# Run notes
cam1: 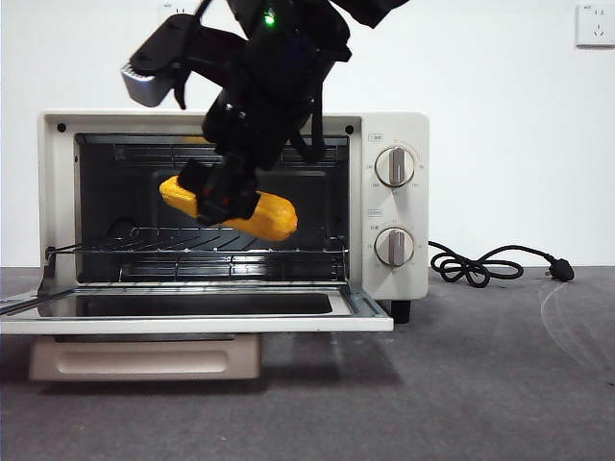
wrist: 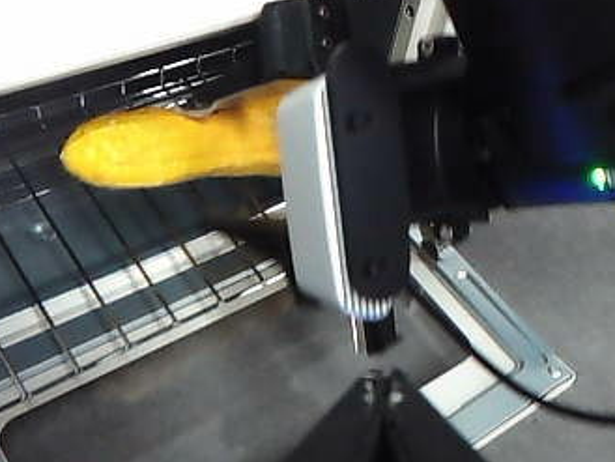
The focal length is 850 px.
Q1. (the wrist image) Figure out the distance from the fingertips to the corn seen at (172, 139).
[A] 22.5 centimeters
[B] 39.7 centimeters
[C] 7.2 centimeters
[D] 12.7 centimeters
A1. A

